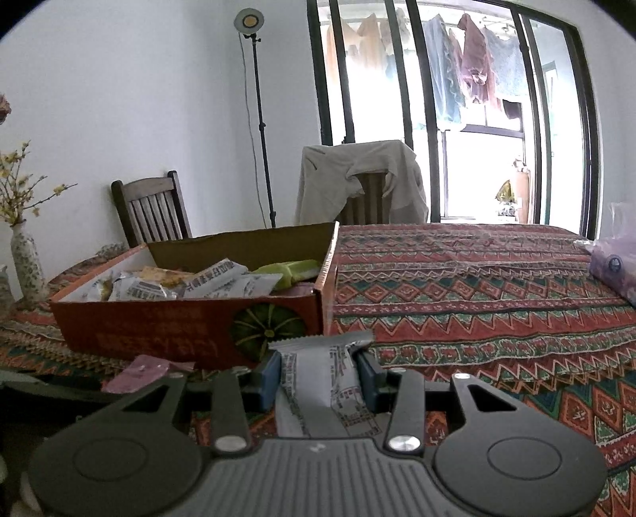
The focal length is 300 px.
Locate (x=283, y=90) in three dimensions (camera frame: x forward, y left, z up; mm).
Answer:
(1659, 237, 1324)

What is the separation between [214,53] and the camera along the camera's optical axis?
1370mm

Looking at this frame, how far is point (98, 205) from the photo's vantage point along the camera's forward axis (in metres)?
0.771

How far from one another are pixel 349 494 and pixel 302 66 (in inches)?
86.58

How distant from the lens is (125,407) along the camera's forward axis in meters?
0.063

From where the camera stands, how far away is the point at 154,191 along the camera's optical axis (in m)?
1.030

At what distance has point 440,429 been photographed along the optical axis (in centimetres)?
15.5

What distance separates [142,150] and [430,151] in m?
1.752

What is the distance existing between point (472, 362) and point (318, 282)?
141 millimetres

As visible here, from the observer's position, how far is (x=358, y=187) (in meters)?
1.143

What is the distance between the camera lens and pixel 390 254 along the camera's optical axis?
18.42 inches

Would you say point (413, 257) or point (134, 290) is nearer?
point (134, 290)

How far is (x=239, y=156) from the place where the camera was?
1.844 metres

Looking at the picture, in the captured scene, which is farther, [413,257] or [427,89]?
[427,89]

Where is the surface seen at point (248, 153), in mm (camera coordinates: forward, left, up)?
(1829, 478, 913)

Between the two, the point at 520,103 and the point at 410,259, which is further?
the point at 520,103

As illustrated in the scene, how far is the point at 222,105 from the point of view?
1.588 m

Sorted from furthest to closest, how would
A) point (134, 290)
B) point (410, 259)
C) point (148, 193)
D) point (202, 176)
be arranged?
point (202, 176) → point (148, 193) → point (410, 259) → point (134, 290)

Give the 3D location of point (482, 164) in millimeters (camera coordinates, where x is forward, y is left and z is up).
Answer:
(2985, -1994, 1503)

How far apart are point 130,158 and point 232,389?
1.202 m

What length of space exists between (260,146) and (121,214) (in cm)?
119.6

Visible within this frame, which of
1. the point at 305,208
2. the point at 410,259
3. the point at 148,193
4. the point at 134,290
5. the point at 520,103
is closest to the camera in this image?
the point at 134,290

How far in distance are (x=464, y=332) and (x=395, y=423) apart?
0.220 metres
